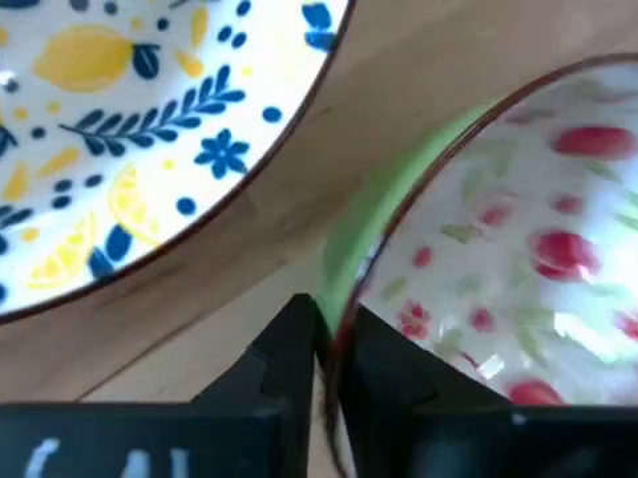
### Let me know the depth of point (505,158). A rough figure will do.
5 inches.

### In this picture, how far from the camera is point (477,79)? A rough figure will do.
6 inches.

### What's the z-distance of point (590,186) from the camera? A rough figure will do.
5 inches.

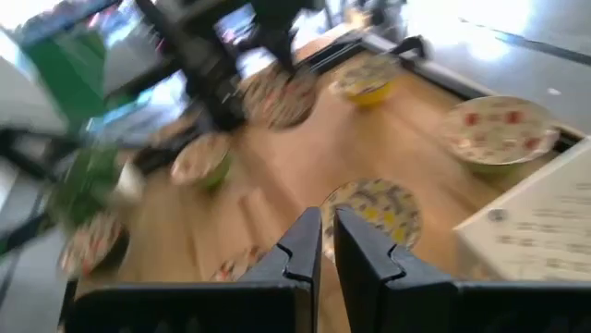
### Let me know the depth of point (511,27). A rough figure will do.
77 inches.

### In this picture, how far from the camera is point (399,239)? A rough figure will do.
14 inches.

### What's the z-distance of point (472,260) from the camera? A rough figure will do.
8 inches.

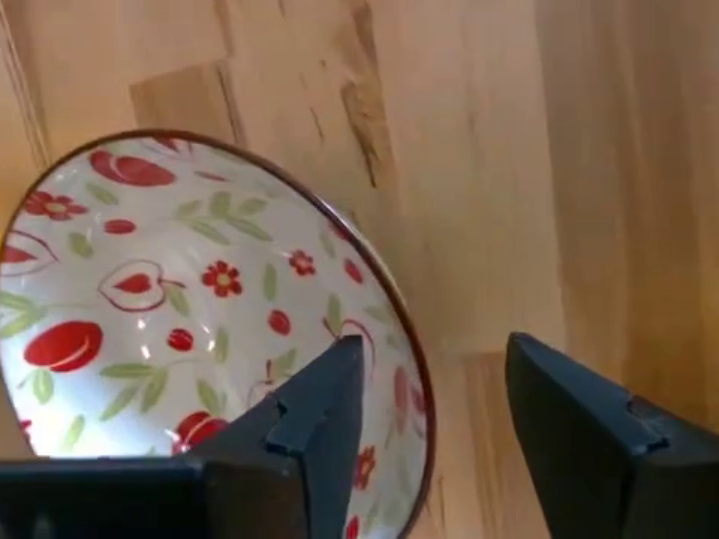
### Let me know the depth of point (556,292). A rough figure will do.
5 inches.

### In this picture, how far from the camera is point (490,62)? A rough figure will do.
5 inches.

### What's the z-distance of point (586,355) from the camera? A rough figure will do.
5 inches.

